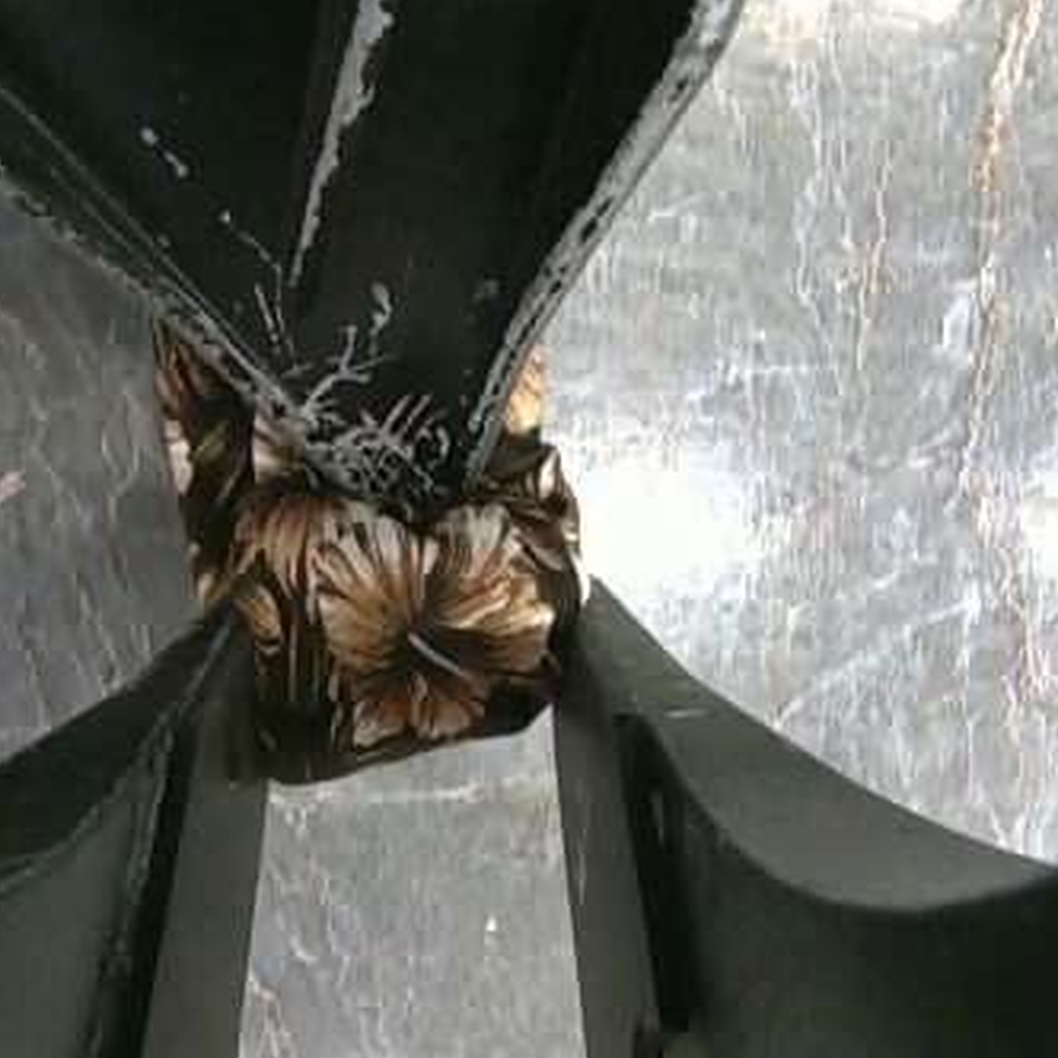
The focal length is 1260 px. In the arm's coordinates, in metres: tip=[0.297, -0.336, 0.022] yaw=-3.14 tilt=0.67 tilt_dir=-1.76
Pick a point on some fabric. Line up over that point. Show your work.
Fabric: at (412, 623)
Spot straight below the gripper: (412, 607)
Error right in the image ≈ -0.003 m
Error up in the image ≈ 0.006 m
Image right, in the arm's axes = (cos(yaw), sin(yaw)) = (cos(-3.14), sin(-3.14)) = (-1.000, -0.002)
Image up, in the arm's axes = (-sin(yaw), cos(yaw)) = (0.002, -1.000)
Move = error right × image right + error up × image up = -0.003 × (-1.000, -0.002) + 0.006 × (0.002, -1.000) = (0.003, -0.006) m
New position = tip + move = (0.297, -0.336) + (0.003, -0.006) = (0.300, -0.342) m
Length of the move = √(0.003² + (-0.006)²) = 0.007 m
Lined up to begin with (within 0.02 m)? 0.007 < 0.02, so yes
